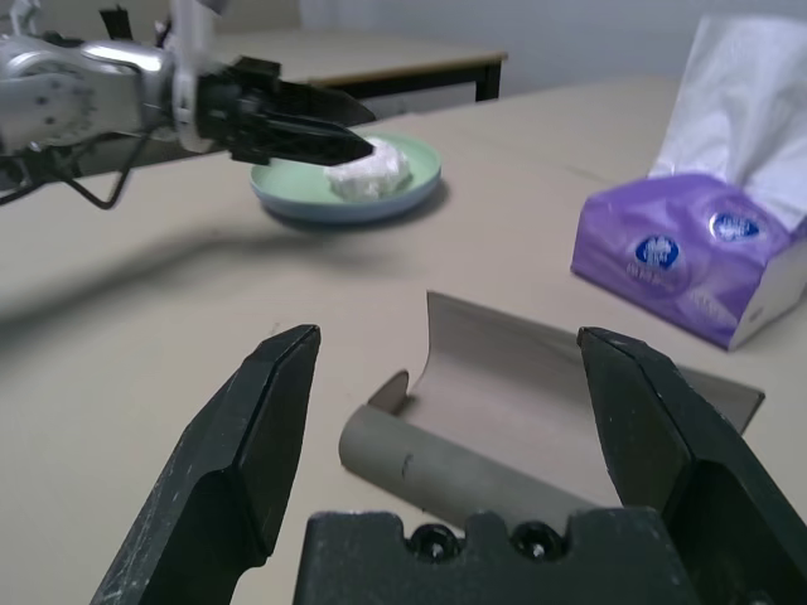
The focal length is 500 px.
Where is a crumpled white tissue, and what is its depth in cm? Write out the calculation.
Location: (368, 170)
Opposite edges: (337, 195), (401, 152)
Size in pixels = √((401 - 337)² + (195 - 152)²) = 77 px
True size ≈ 7.6 cm
Distance from the camera = focal length · true size / size in pixels = 500 · 7.6 / 77 = 49.4 cm
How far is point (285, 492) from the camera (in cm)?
9.8
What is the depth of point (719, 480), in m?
0.076
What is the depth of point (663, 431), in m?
0.085
